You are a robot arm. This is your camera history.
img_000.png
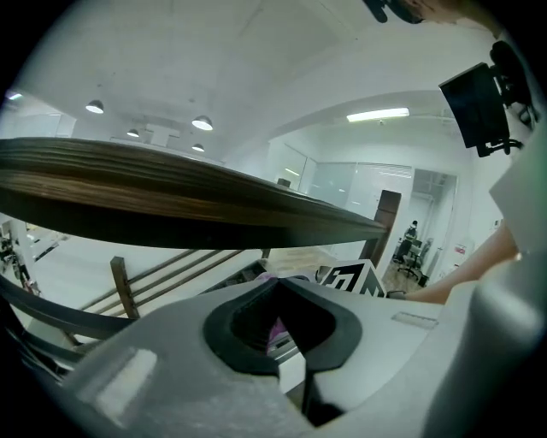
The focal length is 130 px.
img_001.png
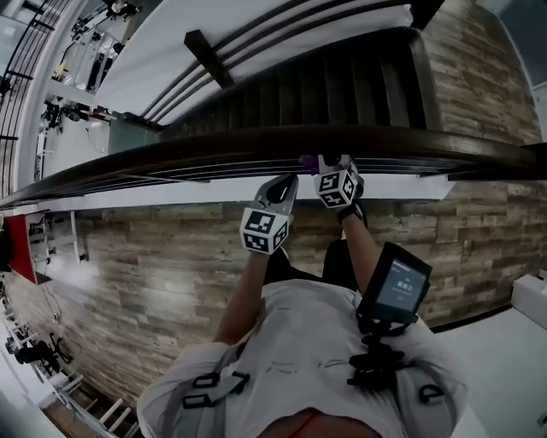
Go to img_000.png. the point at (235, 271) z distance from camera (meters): 1.7
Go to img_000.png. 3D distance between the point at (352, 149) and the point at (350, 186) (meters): 1.0
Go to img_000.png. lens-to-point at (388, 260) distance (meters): 1.9
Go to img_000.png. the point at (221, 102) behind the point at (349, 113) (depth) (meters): 1.8
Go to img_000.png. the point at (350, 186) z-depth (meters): 2.8
